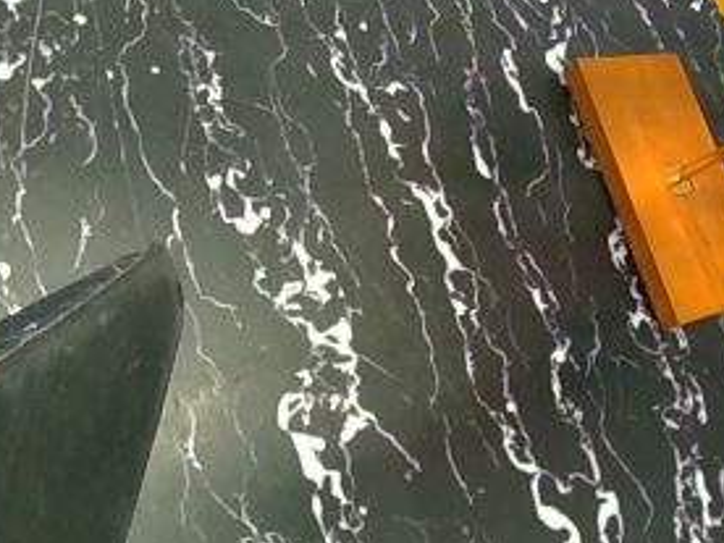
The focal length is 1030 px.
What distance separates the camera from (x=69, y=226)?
546 mm

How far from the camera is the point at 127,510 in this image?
0.457 feet

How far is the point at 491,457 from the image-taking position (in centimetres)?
62.5

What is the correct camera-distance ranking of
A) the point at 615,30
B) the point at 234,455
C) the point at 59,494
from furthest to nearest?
1. the point at 615,30
2. the point at 234,455
3. the point at 59,494

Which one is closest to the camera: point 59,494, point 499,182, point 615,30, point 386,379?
point 59,494

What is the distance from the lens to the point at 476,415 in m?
0.629

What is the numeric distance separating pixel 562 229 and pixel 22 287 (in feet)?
1.178

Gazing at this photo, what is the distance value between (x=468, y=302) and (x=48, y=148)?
26.4cm

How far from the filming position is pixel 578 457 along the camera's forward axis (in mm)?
657

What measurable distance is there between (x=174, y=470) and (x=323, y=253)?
0.150 metres

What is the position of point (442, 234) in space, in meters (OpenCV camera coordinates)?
(0.052, -0.024, 0.659)

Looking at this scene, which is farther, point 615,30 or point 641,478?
point 615,30

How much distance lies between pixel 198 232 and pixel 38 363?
473mm

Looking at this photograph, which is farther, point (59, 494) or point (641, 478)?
point (641, 478)

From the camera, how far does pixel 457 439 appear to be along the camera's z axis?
0.617 meters

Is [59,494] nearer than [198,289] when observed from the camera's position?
Yes

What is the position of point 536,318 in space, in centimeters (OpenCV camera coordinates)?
(11.5, 3.0, 67.7)

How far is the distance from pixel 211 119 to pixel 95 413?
493mm

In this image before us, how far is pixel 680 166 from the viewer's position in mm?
765

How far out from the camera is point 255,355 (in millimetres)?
573

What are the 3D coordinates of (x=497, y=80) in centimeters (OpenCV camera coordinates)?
(9.8, -13.8, 72.9)

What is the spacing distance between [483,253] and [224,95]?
194 millimetres

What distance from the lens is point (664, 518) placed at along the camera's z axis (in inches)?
26.63
